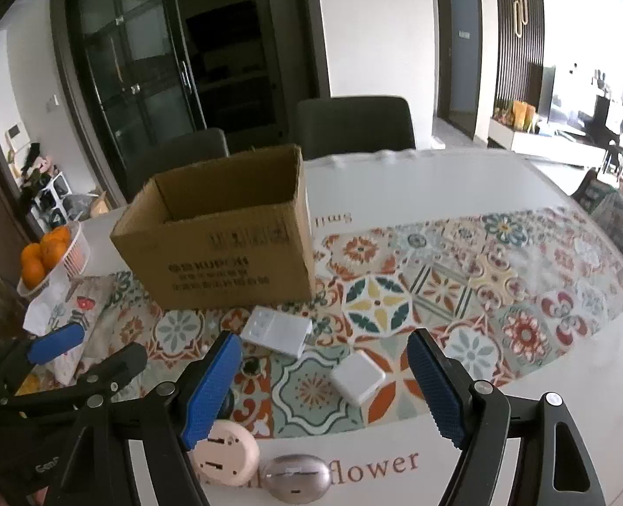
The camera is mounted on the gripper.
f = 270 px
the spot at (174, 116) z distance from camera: 1307 millimetres.
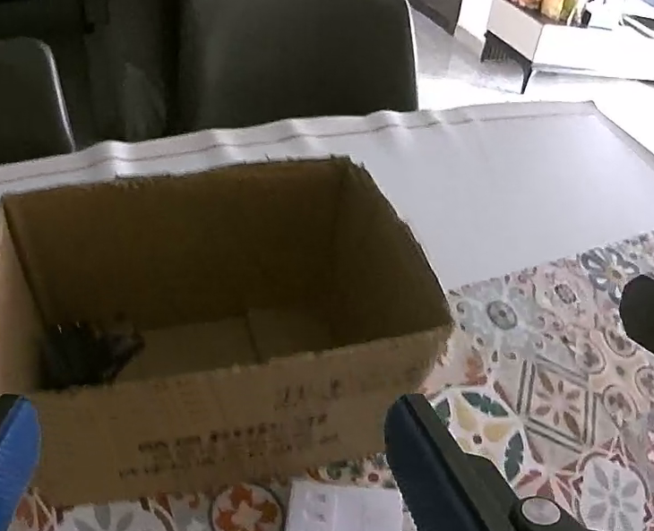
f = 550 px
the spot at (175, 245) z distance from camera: 362 millimetres.
